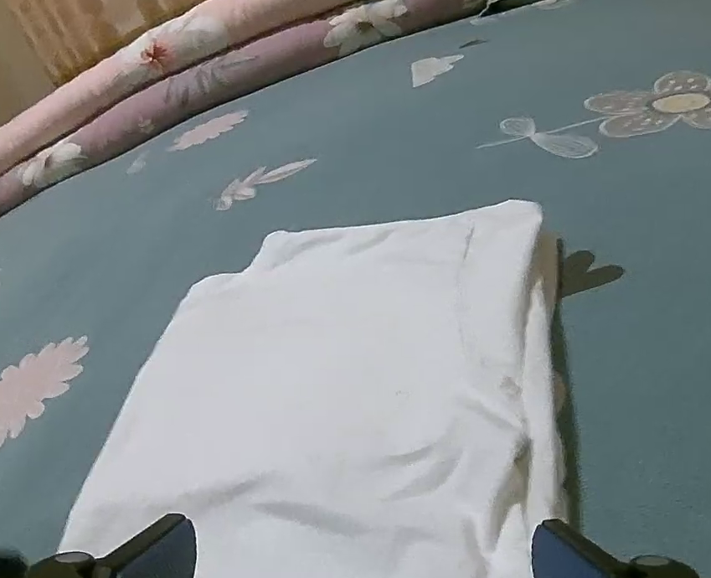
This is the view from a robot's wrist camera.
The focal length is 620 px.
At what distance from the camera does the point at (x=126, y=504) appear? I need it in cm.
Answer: about 25.7 cm
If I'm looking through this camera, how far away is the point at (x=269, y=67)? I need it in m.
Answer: about 1.130 m
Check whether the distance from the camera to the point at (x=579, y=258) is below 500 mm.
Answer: yes
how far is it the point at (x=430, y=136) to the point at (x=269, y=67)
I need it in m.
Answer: about 0.685 m
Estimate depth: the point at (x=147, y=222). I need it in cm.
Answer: about 68.3 cm
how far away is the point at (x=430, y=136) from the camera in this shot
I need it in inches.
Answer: about 21.7 in
